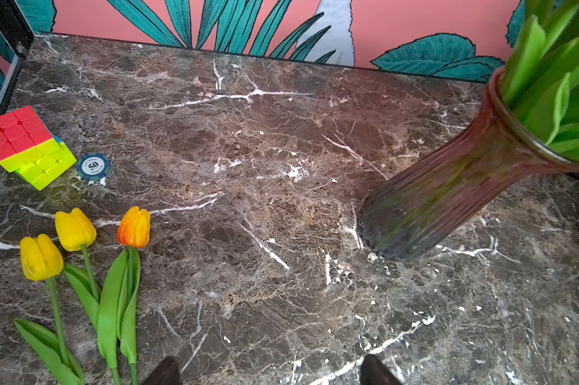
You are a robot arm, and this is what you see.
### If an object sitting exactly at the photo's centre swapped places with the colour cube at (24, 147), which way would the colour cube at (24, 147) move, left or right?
right

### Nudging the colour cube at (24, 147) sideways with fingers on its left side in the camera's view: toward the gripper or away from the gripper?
toward the gripper

